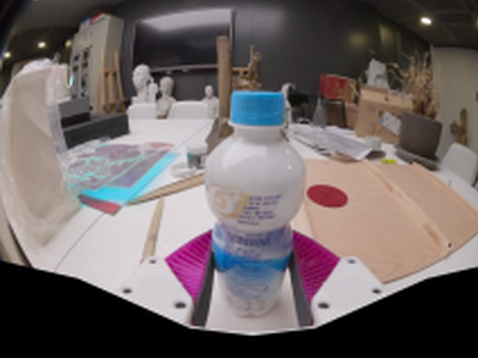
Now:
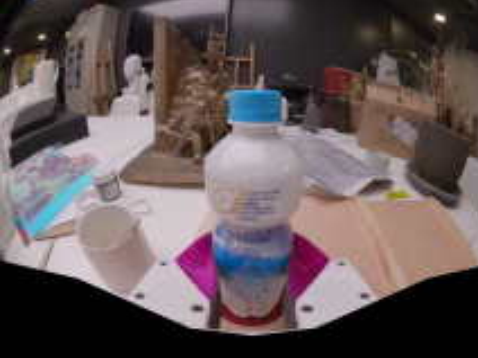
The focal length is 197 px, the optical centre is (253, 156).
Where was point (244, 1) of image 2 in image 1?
[246, 14]
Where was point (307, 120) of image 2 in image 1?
[317, 119]
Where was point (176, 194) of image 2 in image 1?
hidden
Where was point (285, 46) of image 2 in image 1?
[284, 56]
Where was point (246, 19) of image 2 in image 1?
[248, 31]
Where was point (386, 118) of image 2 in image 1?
[377, 113]
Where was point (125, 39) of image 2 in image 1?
[131, 49]
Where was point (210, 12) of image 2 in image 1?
[215, 24]
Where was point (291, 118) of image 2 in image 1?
[295, 120]
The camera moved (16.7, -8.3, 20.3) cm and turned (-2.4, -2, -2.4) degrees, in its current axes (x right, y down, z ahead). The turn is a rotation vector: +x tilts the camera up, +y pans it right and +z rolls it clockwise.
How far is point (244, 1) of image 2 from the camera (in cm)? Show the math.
Match in image 1: (246, 14)
Lens distortion: too large to triangulate
Depth by eye ≈ 187.6 cm
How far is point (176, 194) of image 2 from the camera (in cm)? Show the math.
Match in image 1: hidden, so can't triangulate
Depth by eye ≈ 36.2 cm
